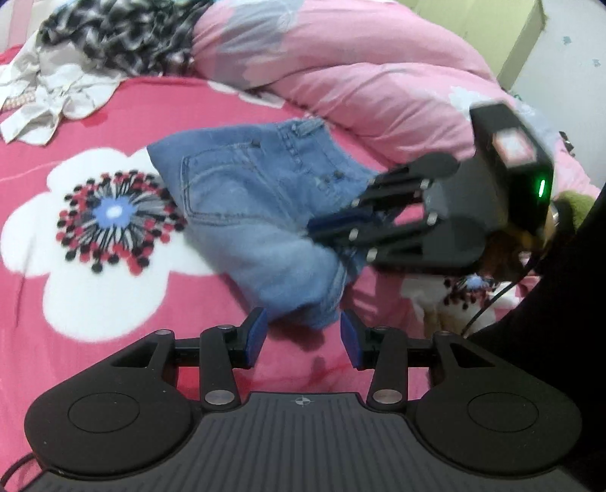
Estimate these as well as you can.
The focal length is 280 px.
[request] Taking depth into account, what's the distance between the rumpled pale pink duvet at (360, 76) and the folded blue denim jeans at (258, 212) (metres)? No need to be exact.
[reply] 0.37m
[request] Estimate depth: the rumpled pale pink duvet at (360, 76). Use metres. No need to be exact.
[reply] 0.43m
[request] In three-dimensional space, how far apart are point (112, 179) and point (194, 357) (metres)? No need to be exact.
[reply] 0.25m
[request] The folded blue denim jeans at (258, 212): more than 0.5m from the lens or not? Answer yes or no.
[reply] no
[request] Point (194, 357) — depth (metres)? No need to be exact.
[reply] 0.09m
